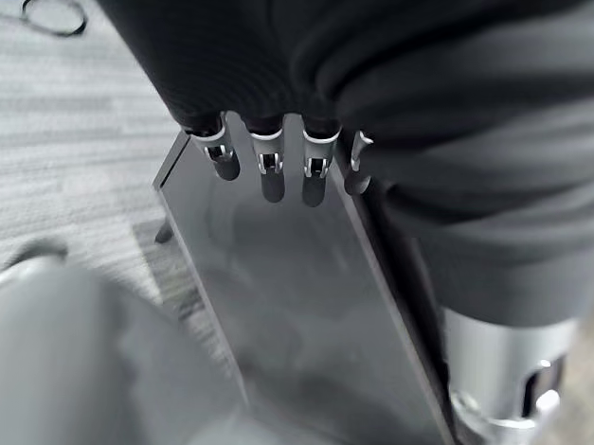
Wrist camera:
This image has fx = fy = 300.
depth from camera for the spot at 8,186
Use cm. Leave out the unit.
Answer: 56.2
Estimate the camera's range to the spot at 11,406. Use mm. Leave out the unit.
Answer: 107
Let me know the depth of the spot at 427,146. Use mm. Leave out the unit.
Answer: 55
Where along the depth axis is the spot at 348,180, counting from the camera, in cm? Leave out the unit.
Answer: 15.4
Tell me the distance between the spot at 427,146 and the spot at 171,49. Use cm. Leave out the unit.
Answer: 5.9
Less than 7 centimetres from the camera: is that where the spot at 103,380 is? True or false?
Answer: false
